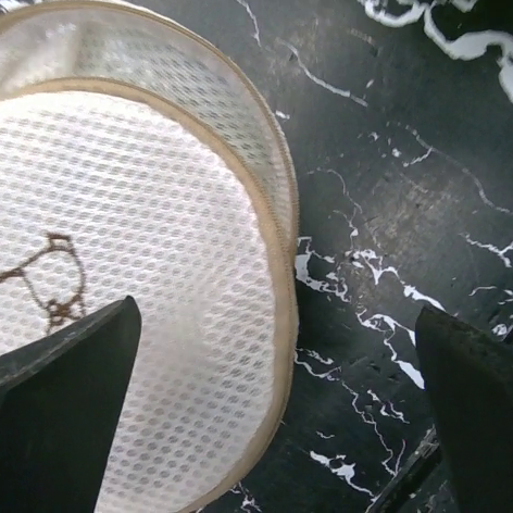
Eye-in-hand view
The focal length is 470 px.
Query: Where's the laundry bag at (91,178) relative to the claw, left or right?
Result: Easy: left.
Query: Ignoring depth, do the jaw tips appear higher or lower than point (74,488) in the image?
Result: In the image, the jaw tips appear higher than point (74,488).
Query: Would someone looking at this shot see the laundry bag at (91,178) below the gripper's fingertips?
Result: No.
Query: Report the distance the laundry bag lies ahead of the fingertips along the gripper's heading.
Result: 1.7 in forward.
